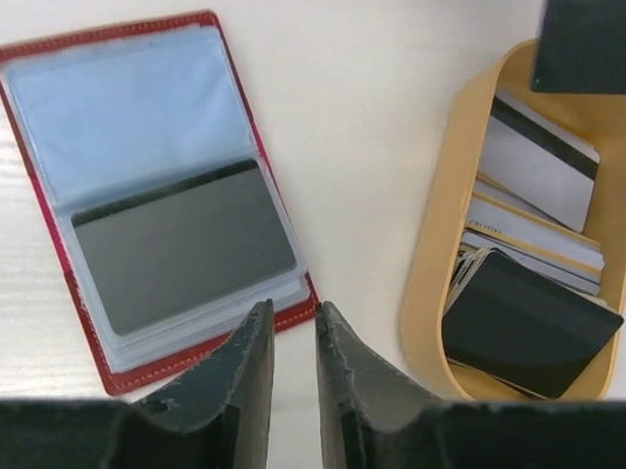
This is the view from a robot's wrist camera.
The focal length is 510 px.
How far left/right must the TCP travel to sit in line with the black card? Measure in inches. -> Right 4.2 inches.
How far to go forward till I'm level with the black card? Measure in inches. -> ~1.6 inches.
